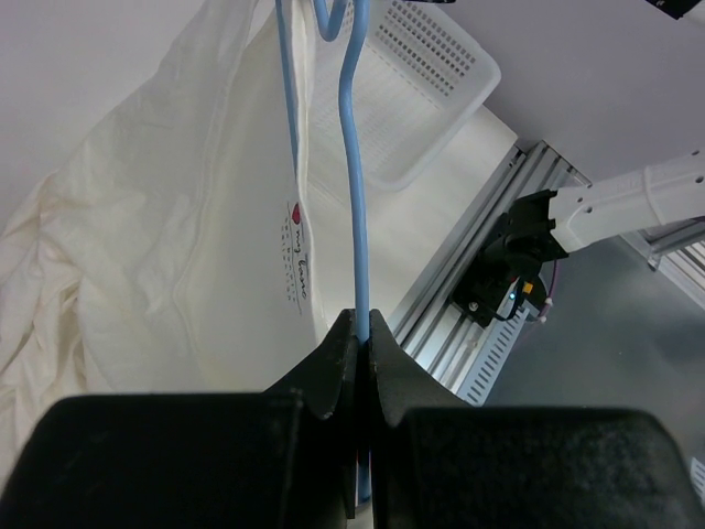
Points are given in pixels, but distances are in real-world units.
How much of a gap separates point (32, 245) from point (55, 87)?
0.233m

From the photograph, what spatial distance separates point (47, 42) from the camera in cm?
53.9

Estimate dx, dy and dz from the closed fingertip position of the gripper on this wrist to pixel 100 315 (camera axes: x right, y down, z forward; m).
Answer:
(-0.246, 0.029, 0.257)

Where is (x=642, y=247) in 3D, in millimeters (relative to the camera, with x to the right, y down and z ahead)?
(533, -33, 798)

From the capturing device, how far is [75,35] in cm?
55.5

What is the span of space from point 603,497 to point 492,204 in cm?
72.0

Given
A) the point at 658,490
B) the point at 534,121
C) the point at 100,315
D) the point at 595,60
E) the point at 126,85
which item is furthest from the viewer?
the point at 534,121

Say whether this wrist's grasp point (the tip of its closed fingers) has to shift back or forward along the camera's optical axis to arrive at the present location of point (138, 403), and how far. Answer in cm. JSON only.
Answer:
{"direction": "back", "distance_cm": 11.5}

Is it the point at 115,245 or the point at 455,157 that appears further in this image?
the point at 455,157

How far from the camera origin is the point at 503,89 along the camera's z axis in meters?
0.779

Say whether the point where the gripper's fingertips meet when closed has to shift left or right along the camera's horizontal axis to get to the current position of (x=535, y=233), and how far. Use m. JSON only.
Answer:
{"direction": "right", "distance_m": 0.211}

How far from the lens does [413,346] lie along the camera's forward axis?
56.2cm

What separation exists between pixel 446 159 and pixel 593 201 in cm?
28.1

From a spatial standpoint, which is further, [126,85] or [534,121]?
[534,121]

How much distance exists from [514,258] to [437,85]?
35.5 cm

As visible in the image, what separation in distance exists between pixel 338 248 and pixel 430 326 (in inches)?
6.38

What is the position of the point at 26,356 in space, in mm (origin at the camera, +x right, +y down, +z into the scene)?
(-294, 81, 378)

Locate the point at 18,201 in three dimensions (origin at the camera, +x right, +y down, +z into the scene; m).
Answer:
(-0.369, -0.069, 0.461)

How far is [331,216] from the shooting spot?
592mm

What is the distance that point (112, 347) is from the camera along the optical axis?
15.85 inches

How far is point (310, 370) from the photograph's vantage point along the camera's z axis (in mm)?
92

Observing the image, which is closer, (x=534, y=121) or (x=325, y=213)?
(x=325, y=213)

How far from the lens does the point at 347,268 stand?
0.572 m

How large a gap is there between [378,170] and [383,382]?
58.6cm

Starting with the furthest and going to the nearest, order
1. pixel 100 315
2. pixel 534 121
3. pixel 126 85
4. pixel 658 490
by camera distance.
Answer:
pixel 534 121 > pixel 126 85 > pixel 100 315 > pixel 658 490

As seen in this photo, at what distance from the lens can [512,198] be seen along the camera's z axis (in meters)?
0.723

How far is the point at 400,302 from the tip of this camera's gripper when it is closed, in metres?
0.436
